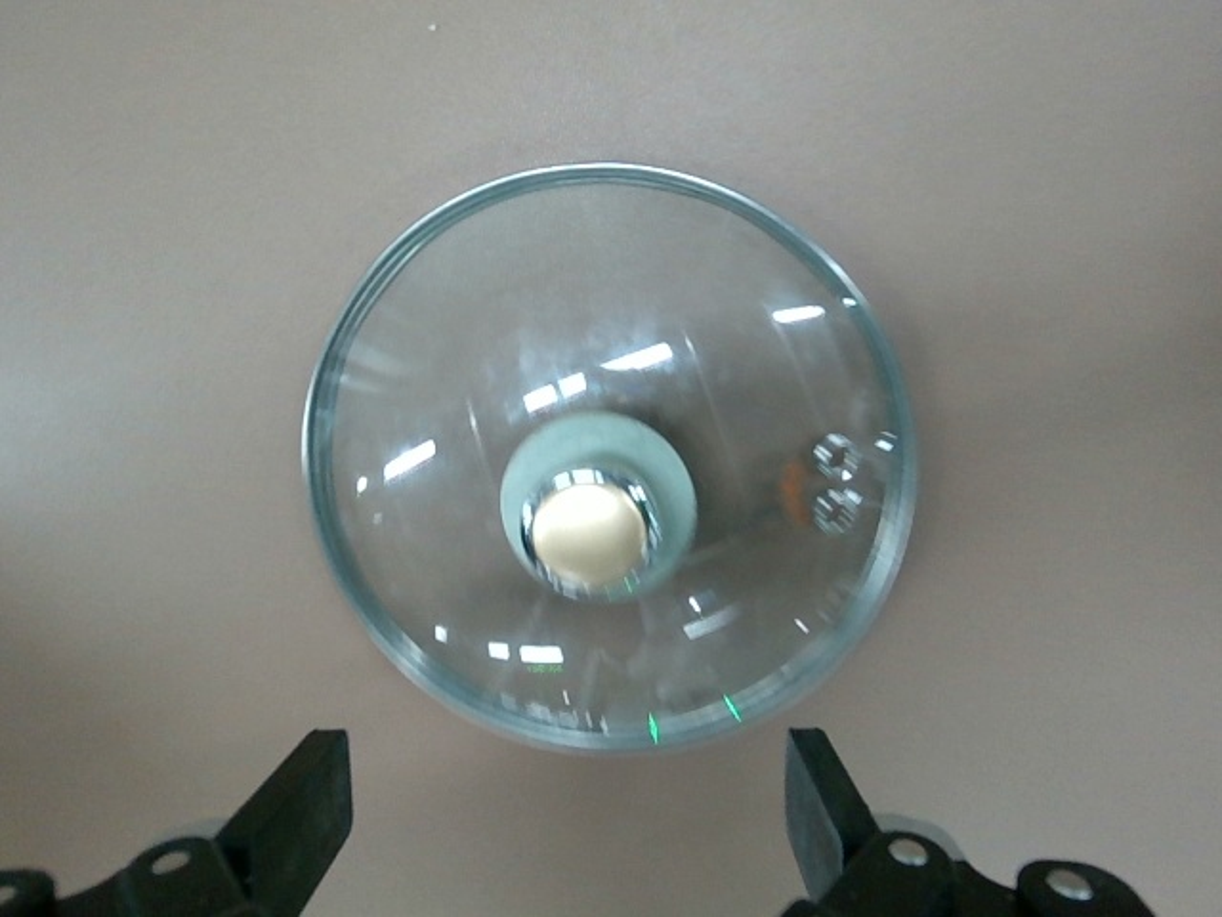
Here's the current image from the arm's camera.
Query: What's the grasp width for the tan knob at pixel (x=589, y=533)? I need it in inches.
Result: Just about 1.5 inches.
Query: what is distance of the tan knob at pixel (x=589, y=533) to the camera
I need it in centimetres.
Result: Looks like 24.3 centimetres.
